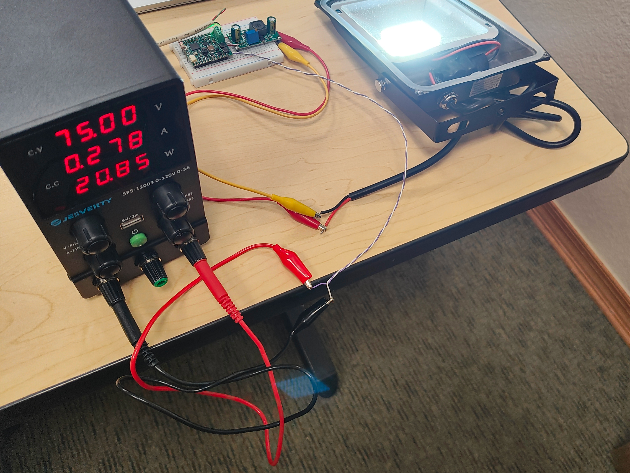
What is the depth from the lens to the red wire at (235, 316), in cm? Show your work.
Opposite edges: (138, 339), (284, 428)
Physical span parallel to the image plane ≈ 11.7 cm
Span in the image = √((284 - 138)² + (428 - 339)²) = 171 px
Focal length ≈ 450 px
Distance from the camera = focal length · physical span / span in the image = 450 · 11.7 / 171 = 30.8 cm
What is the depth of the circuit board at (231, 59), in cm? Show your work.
Opposite edges: (181, 67), (274, 40)
Physical span parallel to the image plane ≈ 8.3 cm
Span in the image = √((274 - 181)² + (67 - 40)²) = 97 px
Distance from the camera = focal length · physical span / span in the image = 450 · 8.3 / 97 = 38.5 cm
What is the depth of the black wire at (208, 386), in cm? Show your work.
Opposite edges: (116, 386), (328, 388)
Physical span parallel to the image plane ≈ 13.9 cm
Span in the image = √((328 - 116)² + (388 - 386)²) = 212 px
Distance from the camera = focal length · physical span / span in the image = 450 · 13.9 / 212 = 29.5 cm
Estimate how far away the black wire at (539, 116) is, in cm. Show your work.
Opposite edges: (517, 136), (575, 110)
Physical span parallel to the image plane ≈ 5.5 cm
Span in the image = √((575 - 517)² + (136 - 110)²) = 64 px
Distance from the camera = focal length · physical span / span in the image = 450 · 5.5 / 64 = 38.7 cm
